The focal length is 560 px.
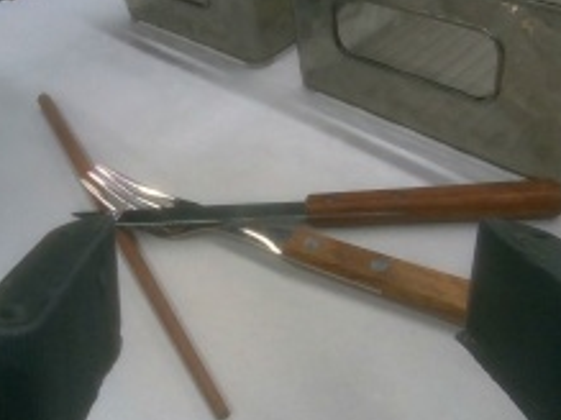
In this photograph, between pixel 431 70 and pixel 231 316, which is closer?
pixel 231 316

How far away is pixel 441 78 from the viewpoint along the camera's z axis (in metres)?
0.30

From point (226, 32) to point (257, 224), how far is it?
0.502 ft

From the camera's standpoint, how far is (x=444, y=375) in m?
0.18

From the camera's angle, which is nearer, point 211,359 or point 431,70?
point 211,359

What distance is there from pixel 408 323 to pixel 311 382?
0.04 metres

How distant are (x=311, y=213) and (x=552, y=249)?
0.14m

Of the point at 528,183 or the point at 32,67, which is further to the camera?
the point at 32,67

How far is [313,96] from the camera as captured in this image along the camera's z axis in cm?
30.5

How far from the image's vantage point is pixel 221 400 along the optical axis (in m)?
0.18

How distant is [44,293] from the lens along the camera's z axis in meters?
0.07

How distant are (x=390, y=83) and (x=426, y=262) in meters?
0.09

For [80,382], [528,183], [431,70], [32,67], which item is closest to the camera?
[80,382]

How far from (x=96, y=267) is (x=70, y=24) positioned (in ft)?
1.30

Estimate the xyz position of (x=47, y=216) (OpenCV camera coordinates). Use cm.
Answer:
(-11.5, 0.3, 26.7)

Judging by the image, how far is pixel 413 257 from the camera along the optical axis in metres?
0.22

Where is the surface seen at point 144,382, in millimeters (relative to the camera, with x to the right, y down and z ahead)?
(-48, 61, 194)

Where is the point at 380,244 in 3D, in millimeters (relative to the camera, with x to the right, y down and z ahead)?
(39, 14, 225)

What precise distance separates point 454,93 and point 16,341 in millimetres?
213

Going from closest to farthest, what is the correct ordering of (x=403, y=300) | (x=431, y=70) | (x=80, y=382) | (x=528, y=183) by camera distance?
1. (x=80, y=382)
2. (x=403, y=300)
3. (x=528, y=183)
4. (x=431, y=70)

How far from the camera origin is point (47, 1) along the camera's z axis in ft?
1.51

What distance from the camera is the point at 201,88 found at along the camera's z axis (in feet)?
1.08

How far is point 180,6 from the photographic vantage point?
353 mm
